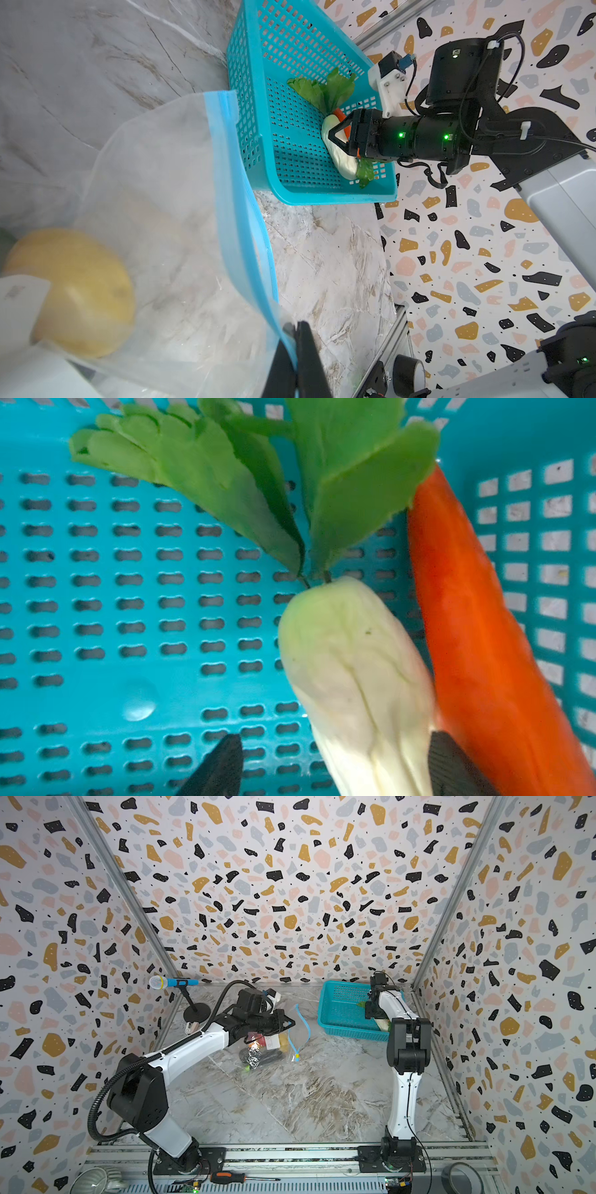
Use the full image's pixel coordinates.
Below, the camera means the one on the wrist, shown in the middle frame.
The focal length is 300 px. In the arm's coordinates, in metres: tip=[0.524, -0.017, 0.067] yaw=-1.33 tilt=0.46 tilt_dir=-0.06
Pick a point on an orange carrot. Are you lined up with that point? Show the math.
Orange carrot: at (486, 644)
Where the gripper would land: (330, 733)
Gap right in the picture ≈ 0.050 m
Gap up in the picture ≈ 0.029 m
Picture right, in the arm's axes = (cos(yaw), sin(yaw)) = (cos(-1.33), sin(-1.33)) = (0.238, -0.971)
Picture up, in the arm's axes = (-sin(yaw), cos(yaw)) = (0.971, 0.238)
Move = gap right · picture right + gap up · picture up = 0.050 · (0.238, -0.971) + 0.029 · (0.971, 0.238) = (0.040, -0.042) m
Goal = tip + move = (0.524, -0.017) + (0.040, -0.042) = (0.564, -0.059) m
Distance to move = √(0.040² + (-0.042)²) = 0.058 m
Lined up (within 0.02 m)? 0.058 ≥ 0.02, so no
